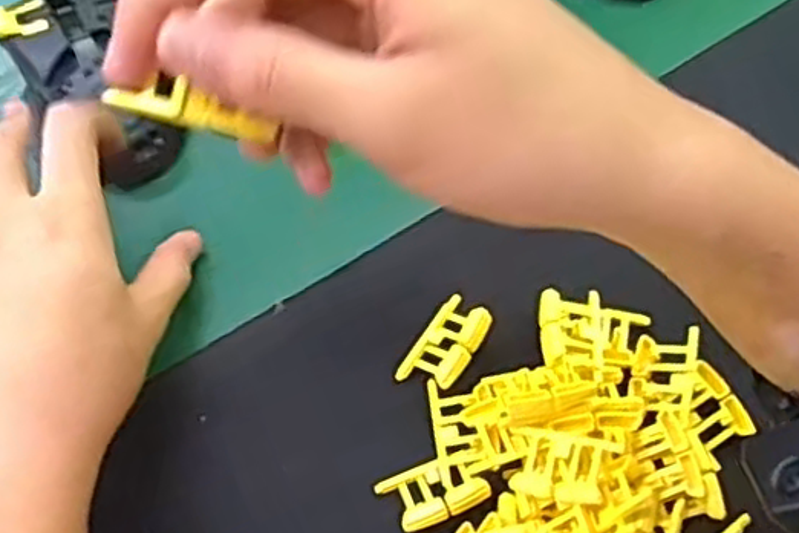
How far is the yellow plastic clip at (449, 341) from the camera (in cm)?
38.0
